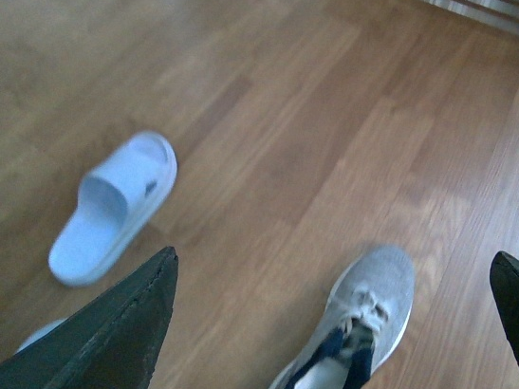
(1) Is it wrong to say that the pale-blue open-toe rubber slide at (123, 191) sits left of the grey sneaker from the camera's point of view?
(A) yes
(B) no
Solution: (B) no
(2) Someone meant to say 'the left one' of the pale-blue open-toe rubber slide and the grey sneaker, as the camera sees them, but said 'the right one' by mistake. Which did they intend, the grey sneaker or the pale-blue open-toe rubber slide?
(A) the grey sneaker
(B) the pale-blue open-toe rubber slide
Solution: (B) the pale-blue open-toe rubber slide
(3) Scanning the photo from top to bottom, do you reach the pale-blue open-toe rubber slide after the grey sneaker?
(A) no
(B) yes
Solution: (A) no
